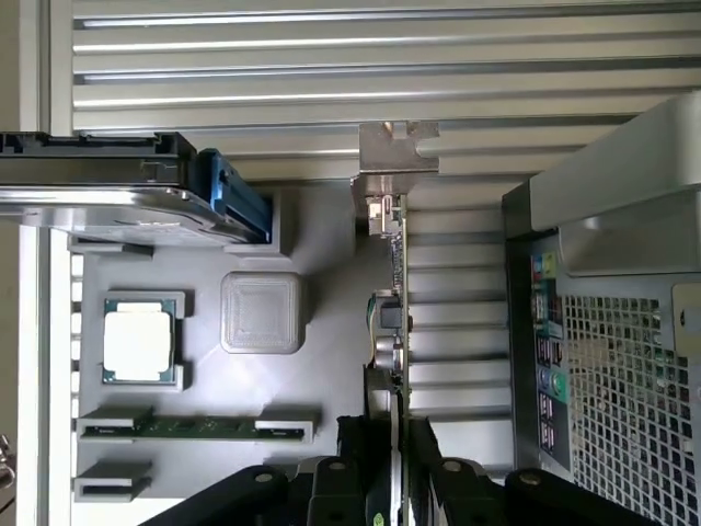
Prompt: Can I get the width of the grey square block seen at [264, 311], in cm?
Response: About 2.8 cm.

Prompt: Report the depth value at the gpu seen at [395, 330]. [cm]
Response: About 14.4 cm.

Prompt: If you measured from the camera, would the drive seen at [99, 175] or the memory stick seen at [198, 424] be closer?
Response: The drive.

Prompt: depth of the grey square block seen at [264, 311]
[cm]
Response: About 15.0 cm.

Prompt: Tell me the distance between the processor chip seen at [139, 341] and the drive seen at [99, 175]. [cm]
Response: About 16.0 cm.

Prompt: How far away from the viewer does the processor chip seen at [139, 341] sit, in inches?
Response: About 10.8 in.

